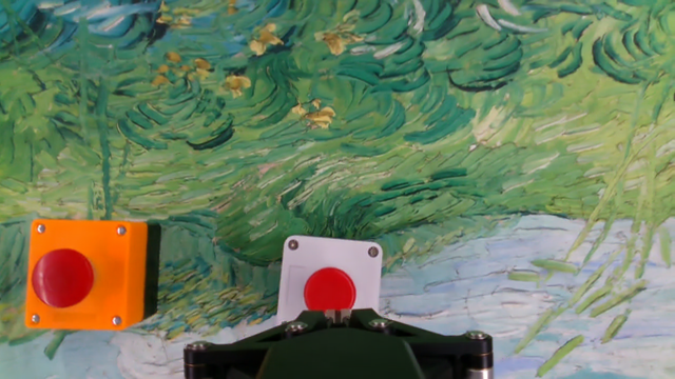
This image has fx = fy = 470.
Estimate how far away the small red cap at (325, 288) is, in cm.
31.3
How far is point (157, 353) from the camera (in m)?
0.40
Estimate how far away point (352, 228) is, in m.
0.41
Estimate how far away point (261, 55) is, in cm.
42.2
